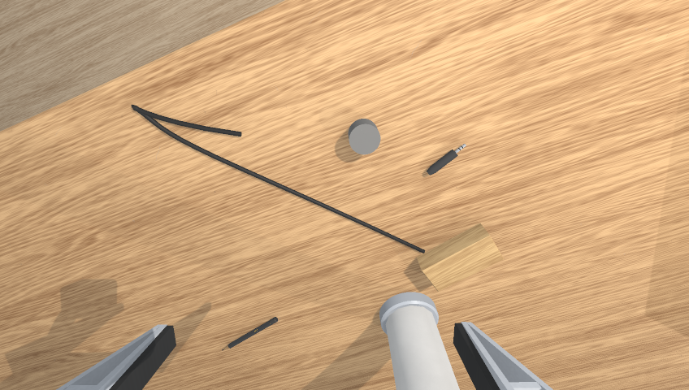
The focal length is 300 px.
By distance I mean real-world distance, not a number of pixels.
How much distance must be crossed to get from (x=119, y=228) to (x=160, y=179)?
0.100 meters

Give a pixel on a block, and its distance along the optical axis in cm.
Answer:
(459, 257), 38.8 cm

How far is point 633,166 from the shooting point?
36.6 centimetres

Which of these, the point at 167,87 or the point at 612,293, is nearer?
the point at 167,87

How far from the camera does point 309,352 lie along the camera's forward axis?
517 mm

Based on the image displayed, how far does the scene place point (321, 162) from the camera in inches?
13.84

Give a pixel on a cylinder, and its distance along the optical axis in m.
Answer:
[364,136], 0.315 m

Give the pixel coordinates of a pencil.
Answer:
[252, 333]

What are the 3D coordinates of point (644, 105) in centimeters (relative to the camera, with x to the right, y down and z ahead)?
(33.4, -10.0, 33.1)

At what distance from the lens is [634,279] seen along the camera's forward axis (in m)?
0.457

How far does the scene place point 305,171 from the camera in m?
0.356

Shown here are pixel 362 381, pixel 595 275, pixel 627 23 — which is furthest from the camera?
pixel 362 381

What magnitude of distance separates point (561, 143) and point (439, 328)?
334 millimetres

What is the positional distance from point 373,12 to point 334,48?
0.048m

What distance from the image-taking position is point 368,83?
0.311 meters

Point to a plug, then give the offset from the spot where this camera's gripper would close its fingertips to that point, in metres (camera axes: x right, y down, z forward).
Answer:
[444, 160], offset (0.126, -0.085, 0.249)

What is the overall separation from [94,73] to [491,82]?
1374 mm

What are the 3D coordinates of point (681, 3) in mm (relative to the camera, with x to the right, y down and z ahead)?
(323, -184, 285)

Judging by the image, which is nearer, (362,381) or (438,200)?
(438,200)

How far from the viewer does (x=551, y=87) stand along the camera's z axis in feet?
1.045

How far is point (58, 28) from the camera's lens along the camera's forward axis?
3.378 feet
